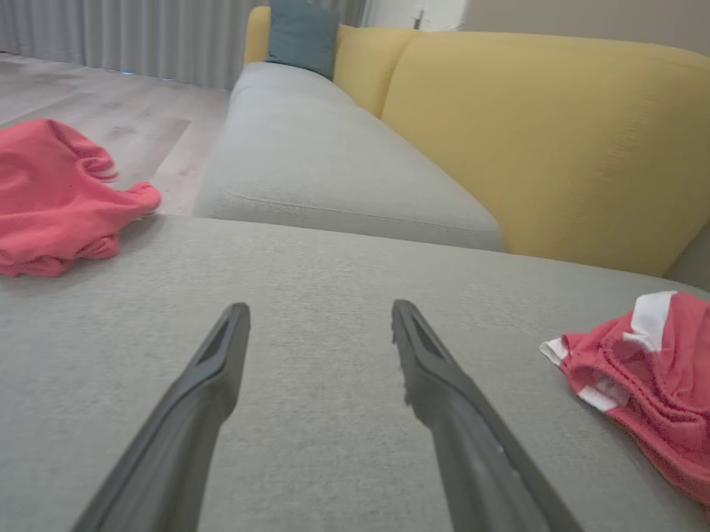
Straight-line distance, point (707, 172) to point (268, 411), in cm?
79.6 centimeters
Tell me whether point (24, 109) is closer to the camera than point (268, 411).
No
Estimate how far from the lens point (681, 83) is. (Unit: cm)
55.9 centimeters
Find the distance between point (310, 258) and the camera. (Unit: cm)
34.5 centimeters
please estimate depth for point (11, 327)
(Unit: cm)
19.3 centimeters
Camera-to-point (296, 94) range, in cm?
132.1 centimeters
